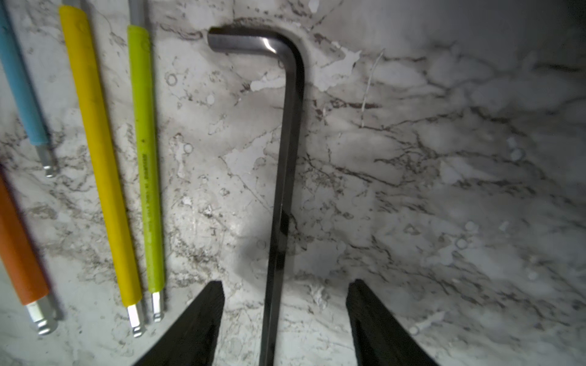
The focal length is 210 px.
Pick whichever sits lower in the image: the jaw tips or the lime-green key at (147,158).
The jaw tips are lower in the image.
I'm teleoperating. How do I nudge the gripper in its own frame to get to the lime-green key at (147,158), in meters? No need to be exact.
You'd move 0.07m to the left, 0.05m up and 0.03m forward.
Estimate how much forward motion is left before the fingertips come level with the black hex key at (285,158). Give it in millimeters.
The black hex key at (285,158) is 25mm ahead.
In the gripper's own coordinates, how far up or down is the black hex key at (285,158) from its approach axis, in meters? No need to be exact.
For the arm to point straight at the black hex key at (285,158), its up/down shift in the gripper frame is 0.05m up.
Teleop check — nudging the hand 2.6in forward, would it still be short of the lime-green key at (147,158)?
no
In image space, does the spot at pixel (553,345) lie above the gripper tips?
No.
